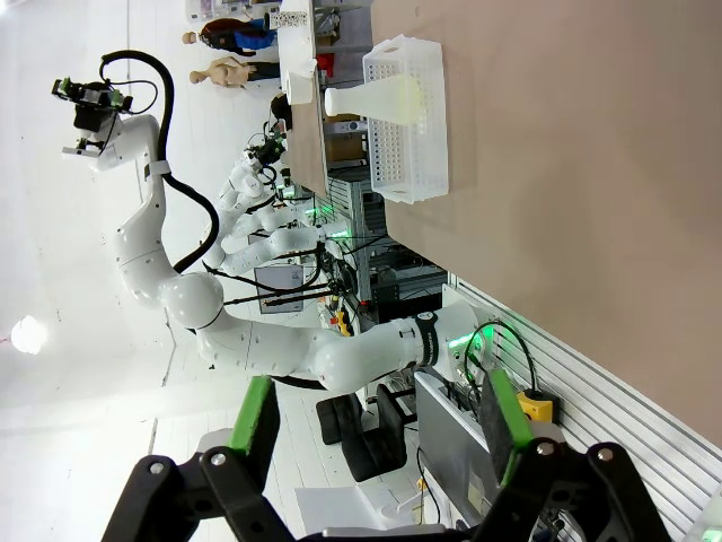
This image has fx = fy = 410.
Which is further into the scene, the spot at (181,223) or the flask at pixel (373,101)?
The spot at (181,223).
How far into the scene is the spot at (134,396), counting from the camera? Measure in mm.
Approximately 3055 millimetres.
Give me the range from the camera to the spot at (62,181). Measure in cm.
Approximately 294.4 centimetres.
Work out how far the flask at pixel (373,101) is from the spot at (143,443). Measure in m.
Approximately 2.939 metres.
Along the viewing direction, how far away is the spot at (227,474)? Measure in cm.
Approximately 10.2 centimetres.
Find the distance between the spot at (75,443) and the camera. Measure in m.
Approximately 2.463 metres.
